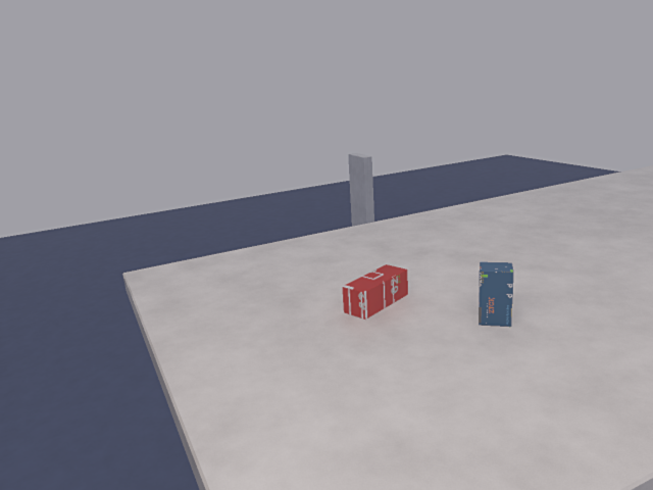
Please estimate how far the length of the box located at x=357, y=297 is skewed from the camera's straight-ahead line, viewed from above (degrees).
43
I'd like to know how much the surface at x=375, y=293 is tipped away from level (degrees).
89
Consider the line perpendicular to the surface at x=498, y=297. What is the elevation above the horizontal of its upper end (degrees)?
0
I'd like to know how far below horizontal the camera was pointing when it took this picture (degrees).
18
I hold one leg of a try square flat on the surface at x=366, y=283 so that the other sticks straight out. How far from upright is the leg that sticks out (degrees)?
1
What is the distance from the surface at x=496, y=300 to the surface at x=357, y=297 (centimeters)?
14
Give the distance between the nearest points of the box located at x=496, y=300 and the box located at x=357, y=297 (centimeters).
9
